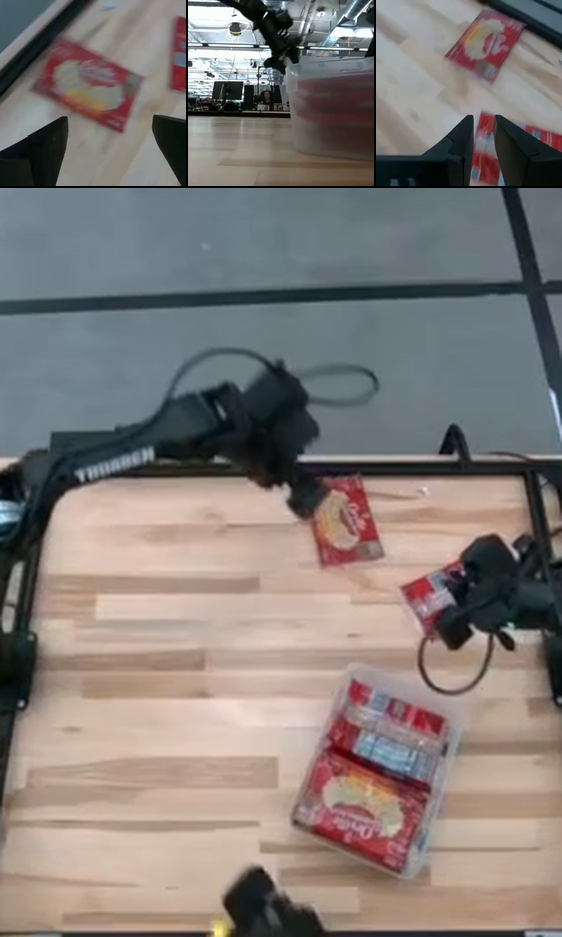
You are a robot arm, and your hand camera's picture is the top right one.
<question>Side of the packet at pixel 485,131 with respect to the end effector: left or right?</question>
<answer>Hmm, right.</answer>
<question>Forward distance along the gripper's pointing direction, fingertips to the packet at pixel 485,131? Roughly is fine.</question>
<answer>Roughly 5 in ahead of the tips.</answer>
